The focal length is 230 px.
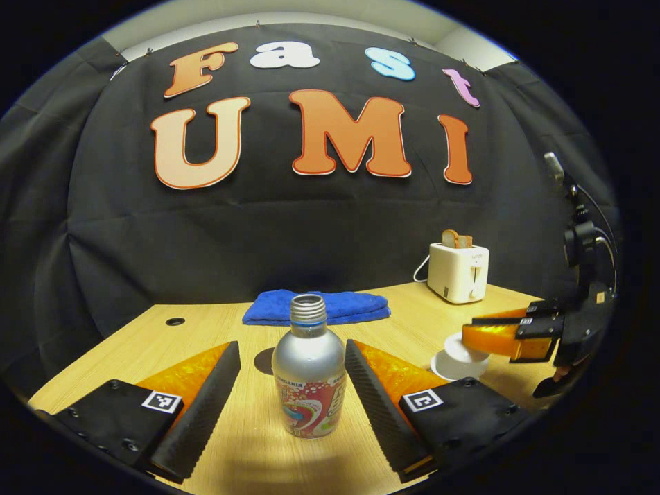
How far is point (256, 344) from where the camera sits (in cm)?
36.9

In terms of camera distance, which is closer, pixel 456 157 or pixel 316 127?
pixel 316 127

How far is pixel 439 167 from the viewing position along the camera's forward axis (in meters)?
0.647

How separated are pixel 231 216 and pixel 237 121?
29.5cm

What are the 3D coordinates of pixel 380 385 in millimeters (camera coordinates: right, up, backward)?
(29, -75, -87)

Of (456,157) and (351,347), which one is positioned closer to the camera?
(351,347)

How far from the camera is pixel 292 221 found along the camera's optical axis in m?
0.564

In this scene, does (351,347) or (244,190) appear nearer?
(351,347)

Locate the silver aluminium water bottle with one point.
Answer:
(308, 376)

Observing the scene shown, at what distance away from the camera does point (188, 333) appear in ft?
1.251

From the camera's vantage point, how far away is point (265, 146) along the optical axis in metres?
0.495

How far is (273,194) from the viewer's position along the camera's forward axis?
0.533m

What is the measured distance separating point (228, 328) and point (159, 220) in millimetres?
374

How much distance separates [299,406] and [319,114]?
0.672 meters

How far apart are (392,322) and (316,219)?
0.347 metres

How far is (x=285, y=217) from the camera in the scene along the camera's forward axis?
557 millimetres

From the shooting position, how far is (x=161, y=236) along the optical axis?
0.470 m

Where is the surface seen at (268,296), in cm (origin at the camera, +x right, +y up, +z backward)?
(-15.7, -14.6, -55.0)
